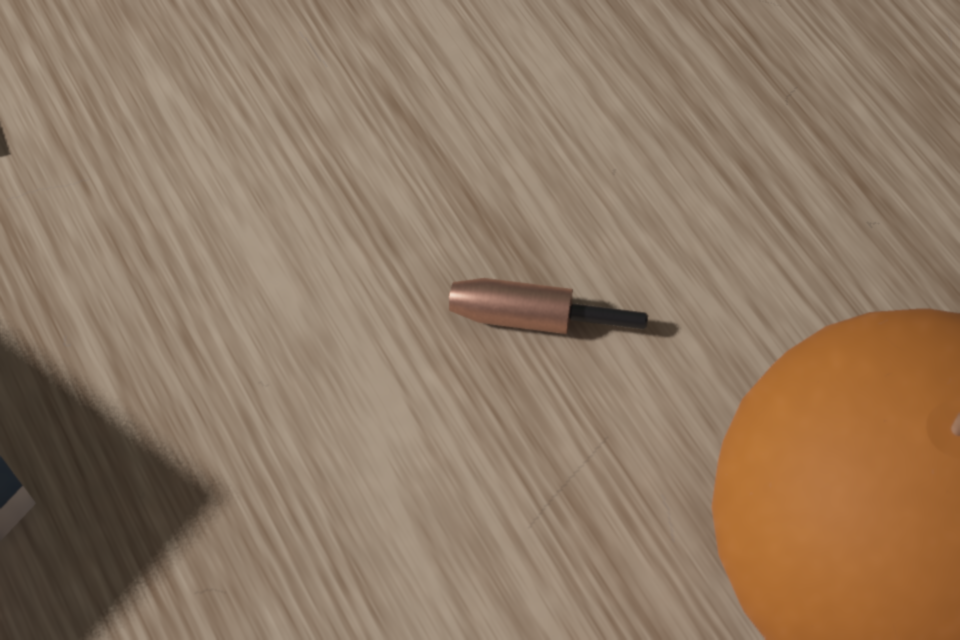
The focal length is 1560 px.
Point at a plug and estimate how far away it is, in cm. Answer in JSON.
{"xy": [532, 306], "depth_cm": 35.4}
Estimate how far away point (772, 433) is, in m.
0.284
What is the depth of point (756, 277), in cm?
36.8
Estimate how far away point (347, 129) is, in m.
0.392
